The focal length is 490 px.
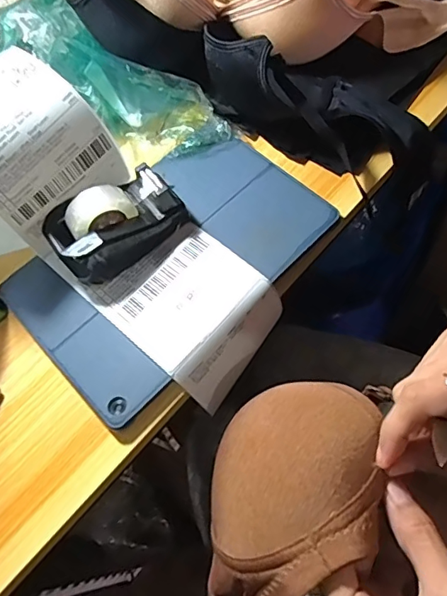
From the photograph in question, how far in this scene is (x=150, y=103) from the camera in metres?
0.46

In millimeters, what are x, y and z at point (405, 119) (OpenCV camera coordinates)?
(169, -165, 434)

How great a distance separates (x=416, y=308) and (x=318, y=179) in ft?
2.64

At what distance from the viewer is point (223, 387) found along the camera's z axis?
0.40 metres

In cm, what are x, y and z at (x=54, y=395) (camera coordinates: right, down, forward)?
(-12.4, 7.1, 38.3)

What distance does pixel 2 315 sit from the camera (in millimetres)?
414

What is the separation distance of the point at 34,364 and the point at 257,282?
0.18m

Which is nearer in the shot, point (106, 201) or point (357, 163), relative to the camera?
point (106, 201)

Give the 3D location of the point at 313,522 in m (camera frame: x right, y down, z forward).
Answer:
(0.042, 0.104, 0.233)

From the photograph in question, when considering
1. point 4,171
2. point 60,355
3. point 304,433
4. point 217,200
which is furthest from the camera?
point 217,200

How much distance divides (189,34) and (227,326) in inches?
9.97

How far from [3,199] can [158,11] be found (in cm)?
20.4

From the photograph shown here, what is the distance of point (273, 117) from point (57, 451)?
0.31 meters

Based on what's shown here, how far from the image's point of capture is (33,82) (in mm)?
345

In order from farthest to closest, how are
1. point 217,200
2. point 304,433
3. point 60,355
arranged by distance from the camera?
point 217,200 > point 60,355 > point 304,433

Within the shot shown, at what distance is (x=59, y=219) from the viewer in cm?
38.6

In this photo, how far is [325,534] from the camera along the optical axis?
0.756 ft

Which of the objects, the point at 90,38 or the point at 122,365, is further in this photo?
the point at 90,38

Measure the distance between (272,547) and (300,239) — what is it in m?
0.23

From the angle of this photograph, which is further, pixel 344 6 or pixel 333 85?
pixel 333 85

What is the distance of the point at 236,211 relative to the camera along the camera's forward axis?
0.41 meters

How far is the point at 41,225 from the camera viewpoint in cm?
38.3

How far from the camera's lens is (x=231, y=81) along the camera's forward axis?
0.41 meters
